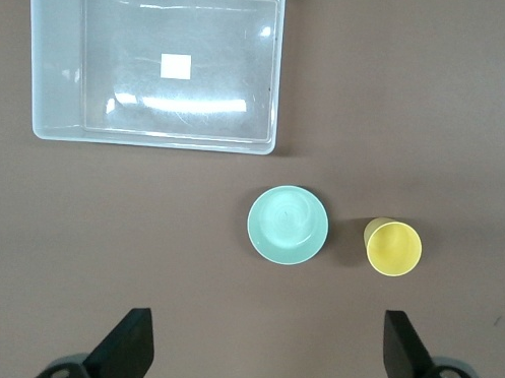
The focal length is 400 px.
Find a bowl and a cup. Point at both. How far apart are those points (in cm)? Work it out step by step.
Bowl: at (288, 225), depth ≈ 62.0 cm
Cup: at (393, 247), depth ≈ 57.3 cm
Offset in the image plane ≈ 15.7 cm
Depth offset = 62.0 - 57.3 = 4.7 cm
Total distance = sqrt(offset in the image plane^2 + depth offset^2) = sqrt(15.7^2 + 4.7^2) = 16.4 cm
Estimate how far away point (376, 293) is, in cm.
63.7
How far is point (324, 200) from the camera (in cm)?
62.0
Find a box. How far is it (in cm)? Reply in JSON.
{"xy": [56, 38], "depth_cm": 53.8}
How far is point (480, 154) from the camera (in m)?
0.608
